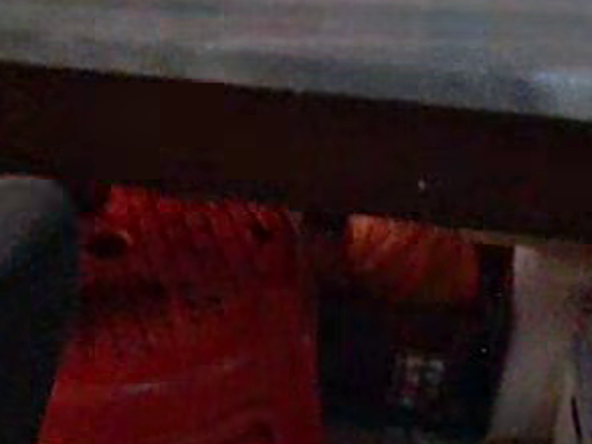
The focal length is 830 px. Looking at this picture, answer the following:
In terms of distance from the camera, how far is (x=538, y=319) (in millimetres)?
916

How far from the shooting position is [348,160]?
1.053ft

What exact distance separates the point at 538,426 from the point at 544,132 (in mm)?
808

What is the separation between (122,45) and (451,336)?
0.770m

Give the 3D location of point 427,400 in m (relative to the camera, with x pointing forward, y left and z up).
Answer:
(1.051, -0.166, -0.226)

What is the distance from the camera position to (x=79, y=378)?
1.753ft

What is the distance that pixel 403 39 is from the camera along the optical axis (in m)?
0.290

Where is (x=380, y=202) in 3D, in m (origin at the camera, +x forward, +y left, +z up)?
(0.336, -0.035, 0.008)

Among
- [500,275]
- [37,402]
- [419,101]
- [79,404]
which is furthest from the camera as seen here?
[500,275]

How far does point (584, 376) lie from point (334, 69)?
60.6cm

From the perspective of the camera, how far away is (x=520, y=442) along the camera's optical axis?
1.056 meters

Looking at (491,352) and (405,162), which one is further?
(491,352)

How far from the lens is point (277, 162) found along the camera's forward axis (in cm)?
32.9

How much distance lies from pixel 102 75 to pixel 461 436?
86.5cm

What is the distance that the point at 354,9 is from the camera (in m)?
0.313

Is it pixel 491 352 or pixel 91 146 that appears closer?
pixel 91 146

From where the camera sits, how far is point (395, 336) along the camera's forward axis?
100.4cm

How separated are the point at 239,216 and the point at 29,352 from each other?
0.572 metres

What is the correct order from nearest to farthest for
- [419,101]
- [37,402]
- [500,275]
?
[37,402]
[419,101]
[500,275]

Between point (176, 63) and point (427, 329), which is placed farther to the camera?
point (427, 329)

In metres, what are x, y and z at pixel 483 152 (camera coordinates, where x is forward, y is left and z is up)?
(0.305, -0.070, 0.026)

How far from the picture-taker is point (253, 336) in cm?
58.1

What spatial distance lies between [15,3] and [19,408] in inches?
10.44
